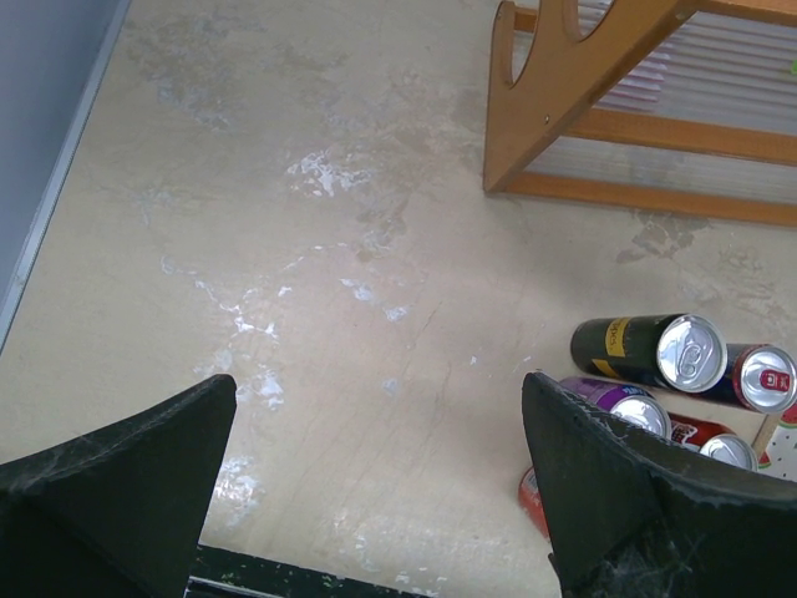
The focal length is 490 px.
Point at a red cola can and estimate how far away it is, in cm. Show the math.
Location: (756, 383)
Edges: (745, 407), (758, 345)
Span in pixels = sqrt((758 - 745)**2 + (407 - 345)**2) = 63 px
True span ~ 4.8 cm
Depth = focal length * true span / span in pixels = 490 * 4.8 / 63 = 37.3 cm
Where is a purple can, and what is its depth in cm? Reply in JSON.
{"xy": [627, 401], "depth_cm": 37.0}
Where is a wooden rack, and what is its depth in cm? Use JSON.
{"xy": [570, 69], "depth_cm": 29.5}
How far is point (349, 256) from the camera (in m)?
0.462
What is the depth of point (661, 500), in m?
0.068
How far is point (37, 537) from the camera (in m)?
0.070
